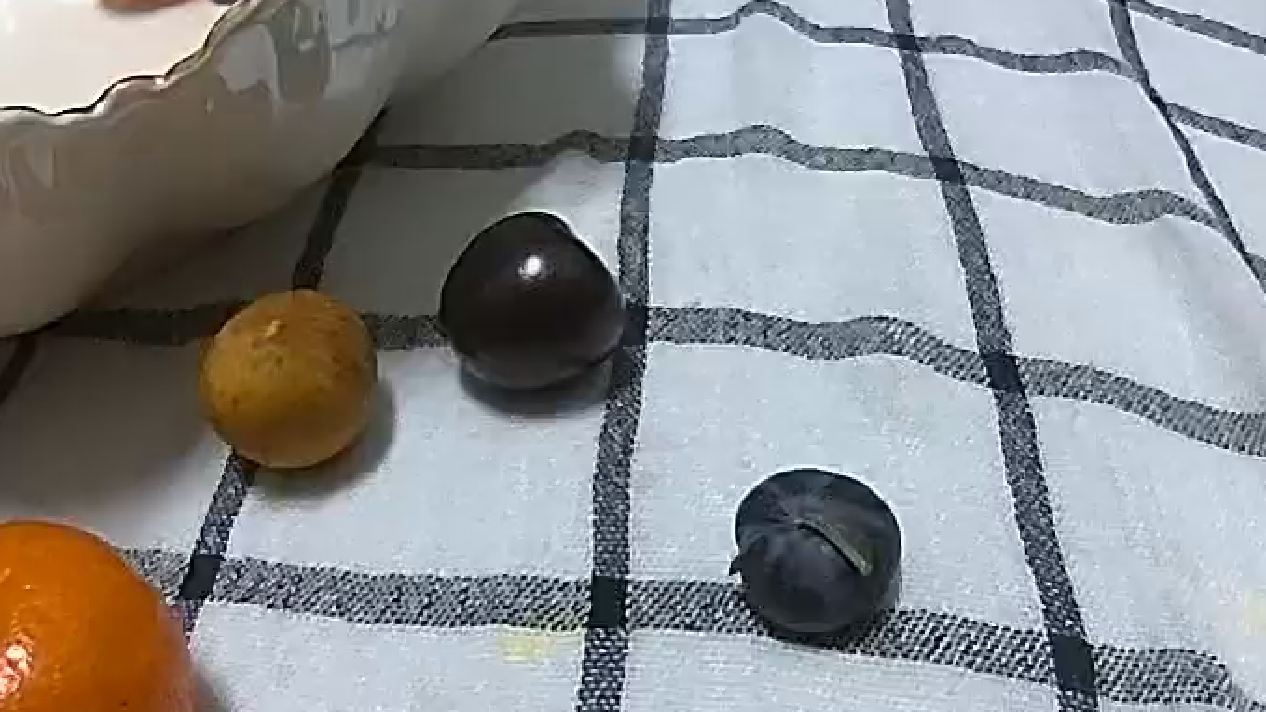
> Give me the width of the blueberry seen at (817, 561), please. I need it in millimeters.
Maybe 20 mm.
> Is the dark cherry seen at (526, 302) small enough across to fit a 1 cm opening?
nope
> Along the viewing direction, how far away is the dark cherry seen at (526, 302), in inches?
The dark cherry seen at (526, 302) sits about 6.4 in away.
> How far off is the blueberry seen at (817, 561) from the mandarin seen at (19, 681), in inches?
Estimated: 3.7 in.
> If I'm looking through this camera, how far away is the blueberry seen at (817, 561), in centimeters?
Roughly 13.8 cm.
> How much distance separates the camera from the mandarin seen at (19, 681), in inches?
Around 4.3 in.
